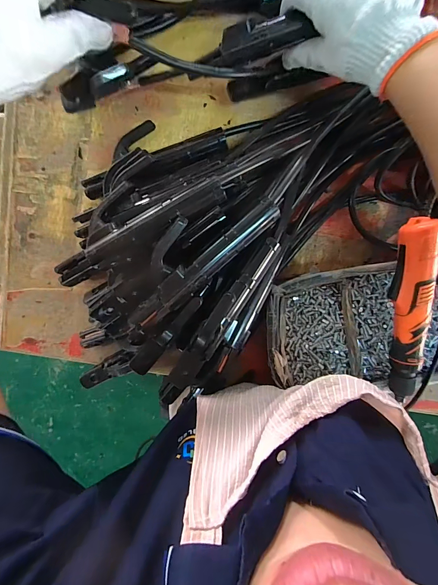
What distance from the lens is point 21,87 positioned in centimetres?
23.2

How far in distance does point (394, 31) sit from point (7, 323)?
561 millimetres

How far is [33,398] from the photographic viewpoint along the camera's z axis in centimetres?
124.8

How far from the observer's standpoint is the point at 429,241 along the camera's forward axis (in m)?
0.338

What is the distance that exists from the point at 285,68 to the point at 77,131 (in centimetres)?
27.6

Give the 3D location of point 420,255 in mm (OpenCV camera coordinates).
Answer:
(231, -42, 341)

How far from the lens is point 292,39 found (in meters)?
0.324

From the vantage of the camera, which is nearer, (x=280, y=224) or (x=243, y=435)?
(x=243, y=435)

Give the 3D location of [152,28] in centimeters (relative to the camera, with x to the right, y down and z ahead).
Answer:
(-8.1, -32.5, 39.4)

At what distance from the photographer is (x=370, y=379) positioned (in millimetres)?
437

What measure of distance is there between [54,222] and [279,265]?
31.3 centimetres

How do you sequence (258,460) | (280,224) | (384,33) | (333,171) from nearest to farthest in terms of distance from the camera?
1. (258,460)
2. (384,33)
3. (280,224)
4. (333,171)

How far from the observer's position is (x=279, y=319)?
401mm

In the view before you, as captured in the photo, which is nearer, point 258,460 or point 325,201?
point 258,460

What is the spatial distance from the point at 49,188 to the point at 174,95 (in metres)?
0.210

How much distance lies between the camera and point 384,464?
212 mm

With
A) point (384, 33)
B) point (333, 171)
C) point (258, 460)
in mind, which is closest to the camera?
point (258, 460)

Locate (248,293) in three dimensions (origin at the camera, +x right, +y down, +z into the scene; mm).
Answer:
(35, 2, 351)

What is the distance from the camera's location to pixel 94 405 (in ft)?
4.132

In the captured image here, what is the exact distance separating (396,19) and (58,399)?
4.726 ft

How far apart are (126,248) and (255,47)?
25.0cm

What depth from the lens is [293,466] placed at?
219 millimetres

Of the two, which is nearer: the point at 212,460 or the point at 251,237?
the point at 212,460
